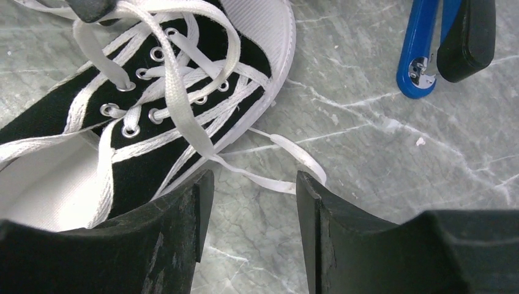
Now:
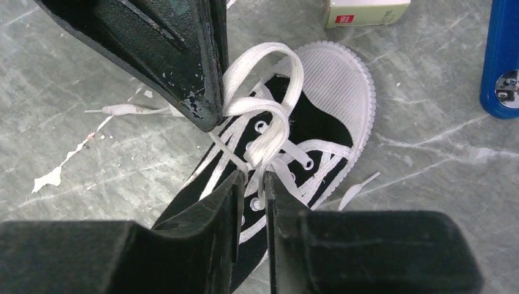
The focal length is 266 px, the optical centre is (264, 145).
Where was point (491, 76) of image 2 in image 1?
[407, 59]
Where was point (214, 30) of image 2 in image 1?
moved
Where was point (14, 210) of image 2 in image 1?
out of view
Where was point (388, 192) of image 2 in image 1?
[313, 146]
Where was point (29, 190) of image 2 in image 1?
out of view
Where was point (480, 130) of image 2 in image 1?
[393, 103]
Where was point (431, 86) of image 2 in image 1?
[362, 56]
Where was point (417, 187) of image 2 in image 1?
[338, 145]
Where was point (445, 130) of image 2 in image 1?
[367, 98]
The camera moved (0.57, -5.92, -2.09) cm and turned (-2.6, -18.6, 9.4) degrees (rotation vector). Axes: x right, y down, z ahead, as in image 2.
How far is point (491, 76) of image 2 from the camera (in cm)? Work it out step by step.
In image 1: (407, 59)
Lens distortion: small
Corrected for the turn = (407, 59) rotated by (2.6, 18.6, -9.4) degrees = (528, -18)
Disparity in y = -18 - 76 = -94 px
Pixels from centre = -18 - 145 = -163 px
Depth = (focal length * move down - pixels from centre * move ahead) / disparity = (266 * (-5.92) - (-163) * (-2.09)) / (-94) = (-1574.72 - 340.67) / (-94) = -1915.39 / (-94) = 20.4 cm
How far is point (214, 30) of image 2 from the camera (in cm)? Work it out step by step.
In image 1: it moved, so can't triangulate
Estimated depth ~ 10.8 cm
